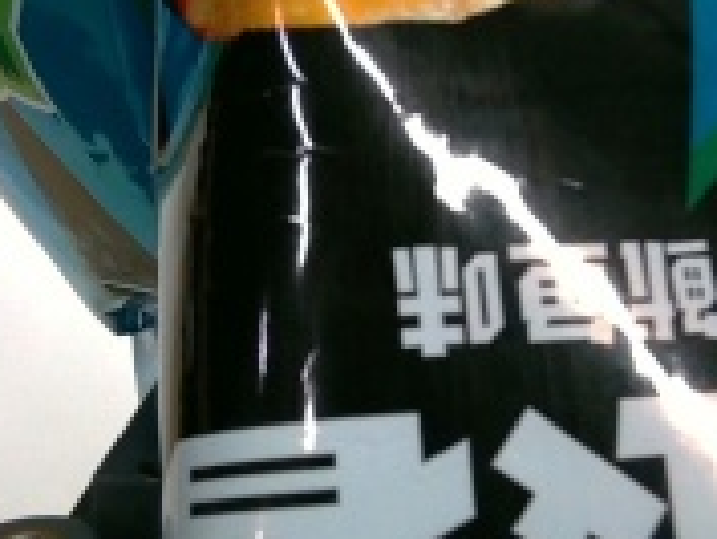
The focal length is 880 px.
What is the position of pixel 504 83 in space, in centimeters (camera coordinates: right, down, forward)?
(1.1, -1.4, 6.5)

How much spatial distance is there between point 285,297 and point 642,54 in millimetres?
32

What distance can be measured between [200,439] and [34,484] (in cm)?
25.5

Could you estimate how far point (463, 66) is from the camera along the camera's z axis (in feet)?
0.213

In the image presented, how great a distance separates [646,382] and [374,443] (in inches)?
0.79

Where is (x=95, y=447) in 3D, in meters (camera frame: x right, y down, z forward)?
(-0.090, 0.062, 0.304)

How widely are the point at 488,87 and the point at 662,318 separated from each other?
0.069 feet

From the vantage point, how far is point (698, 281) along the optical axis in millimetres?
64

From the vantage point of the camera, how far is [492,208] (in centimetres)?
6.3

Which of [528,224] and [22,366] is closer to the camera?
[528,224]

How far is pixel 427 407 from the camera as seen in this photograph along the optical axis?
6.1 cm

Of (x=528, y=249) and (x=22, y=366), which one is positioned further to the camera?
(x=22, y=366)

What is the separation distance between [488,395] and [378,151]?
0.019 m

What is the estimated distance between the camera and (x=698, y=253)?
6.4 centimetres

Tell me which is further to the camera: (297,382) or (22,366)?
(22,366)

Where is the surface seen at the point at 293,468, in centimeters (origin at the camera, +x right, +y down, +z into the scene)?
(-0.4, 1.4, 6.0)

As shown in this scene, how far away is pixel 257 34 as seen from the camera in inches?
2.53

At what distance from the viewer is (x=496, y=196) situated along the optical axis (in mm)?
64

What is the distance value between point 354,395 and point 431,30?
27mm

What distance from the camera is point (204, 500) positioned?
0.200ft

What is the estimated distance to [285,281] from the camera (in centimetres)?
6.2
